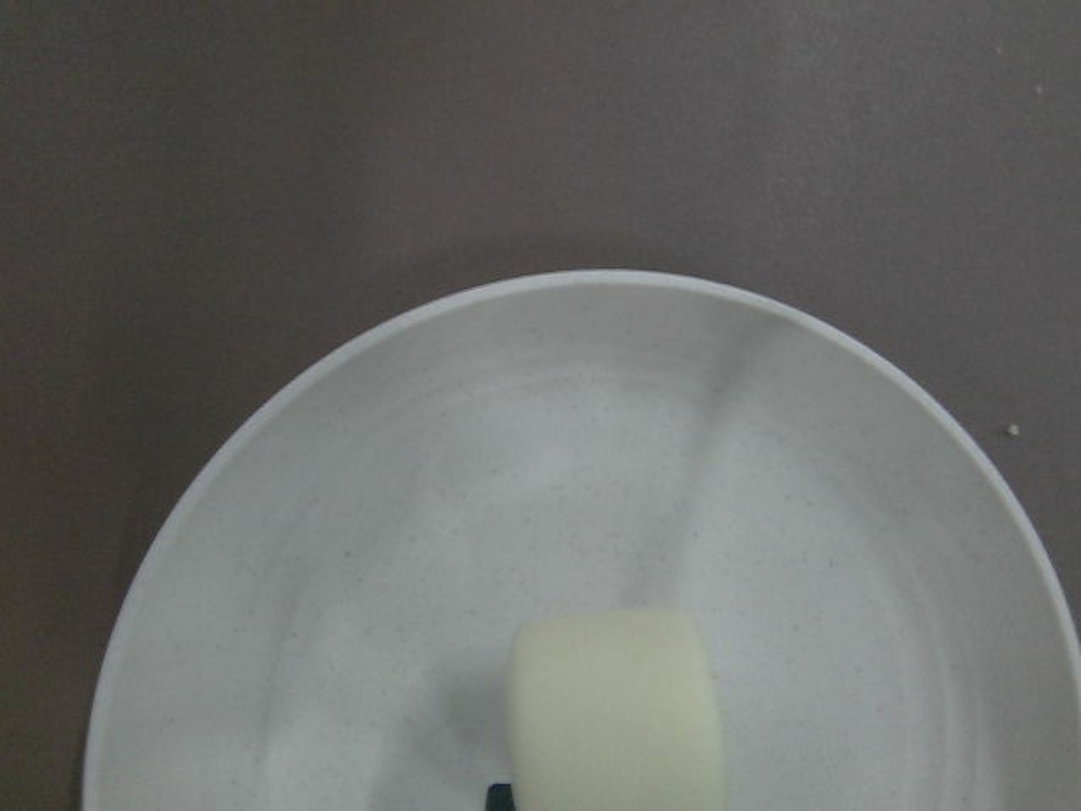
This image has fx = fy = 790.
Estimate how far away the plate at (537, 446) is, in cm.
16.9
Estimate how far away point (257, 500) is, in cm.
16.7
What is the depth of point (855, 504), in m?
0.19
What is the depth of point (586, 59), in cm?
19.7
